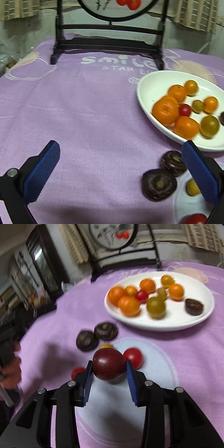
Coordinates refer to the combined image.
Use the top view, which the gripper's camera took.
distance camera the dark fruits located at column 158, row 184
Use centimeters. Depth: 16.1 centimeters.
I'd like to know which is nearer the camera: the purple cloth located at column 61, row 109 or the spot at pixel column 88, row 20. The purple cloth located at column 61, row 109 is closer.
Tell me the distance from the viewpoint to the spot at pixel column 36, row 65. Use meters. About 0.385 meters.
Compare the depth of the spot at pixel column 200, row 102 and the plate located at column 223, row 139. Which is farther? The spot at pixel column 200, row 102, I'd say.
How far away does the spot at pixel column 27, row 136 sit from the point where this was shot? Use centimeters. 21.3 centimeters, roughly.
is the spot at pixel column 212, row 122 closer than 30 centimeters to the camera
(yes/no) Yes.
